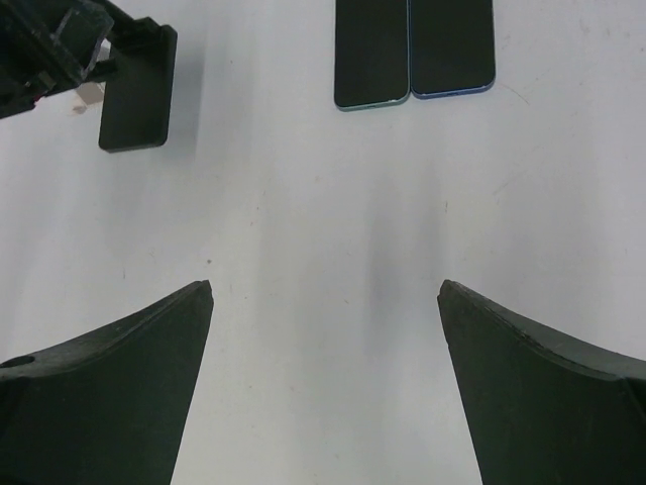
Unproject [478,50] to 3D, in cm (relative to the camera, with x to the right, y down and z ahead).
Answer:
(12.9, -16.7, 33.4)

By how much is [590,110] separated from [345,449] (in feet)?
1.088

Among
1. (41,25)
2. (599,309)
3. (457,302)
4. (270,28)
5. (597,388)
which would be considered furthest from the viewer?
(270,28)

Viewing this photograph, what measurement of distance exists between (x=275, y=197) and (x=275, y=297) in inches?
3.73

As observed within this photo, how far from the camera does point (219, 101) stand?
1.368ft

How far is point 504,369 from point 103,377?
90 mm

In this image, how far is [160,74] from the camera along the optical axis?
0.346m

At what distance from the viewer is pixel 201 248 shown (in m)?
0.393

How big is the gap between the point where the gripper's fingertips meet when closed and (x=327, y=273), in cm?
19.9

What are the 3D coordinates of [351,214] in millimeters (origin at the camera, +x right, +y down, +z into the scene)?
(21, -27, 351)

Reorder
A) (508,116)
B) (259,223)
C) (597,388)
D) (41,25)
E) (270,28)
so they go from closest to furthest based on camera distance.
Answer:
(597,388) < (41,25) < (508,116) < (259,223) < (270,28)

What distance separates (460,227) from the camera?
32.0cm

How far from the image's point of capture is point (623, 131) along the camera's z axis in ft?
0.970

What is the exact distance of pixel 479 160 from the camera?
0.325 meters

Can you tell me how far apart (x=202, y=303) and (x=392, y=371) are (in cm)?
21.7

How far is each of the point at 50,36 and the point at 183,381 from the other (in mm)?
210

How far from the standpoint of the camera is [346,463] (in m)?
0.316

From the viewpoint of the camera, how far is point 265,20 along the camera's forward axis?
418mm

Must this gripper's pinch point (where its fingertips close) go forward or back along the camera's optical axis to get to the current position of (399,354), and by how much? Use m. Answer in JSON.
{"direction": "forward", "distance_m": 0.169}

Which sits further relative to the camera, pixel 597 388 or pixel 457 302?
pixel 457 302

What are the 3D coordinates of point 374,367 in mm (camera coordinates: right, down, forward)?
(39, 100, 322)

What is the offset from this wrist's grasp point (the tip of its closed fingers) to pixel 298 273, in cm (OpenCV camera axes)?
(-2.5, 0.8, 20.7)

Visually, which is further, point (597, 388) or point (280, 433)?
point (280, 433)

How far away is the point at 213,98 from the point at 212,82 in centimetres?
2.0

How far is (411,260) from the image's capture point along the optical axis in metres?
0.328

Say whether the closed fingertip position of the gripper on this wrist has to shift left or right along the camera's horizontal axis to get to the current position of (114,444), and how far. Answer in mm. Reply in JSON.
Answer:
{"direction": "left", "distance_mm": 44}

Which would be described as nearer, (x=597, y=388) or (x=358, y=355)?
(x=597, y=388)
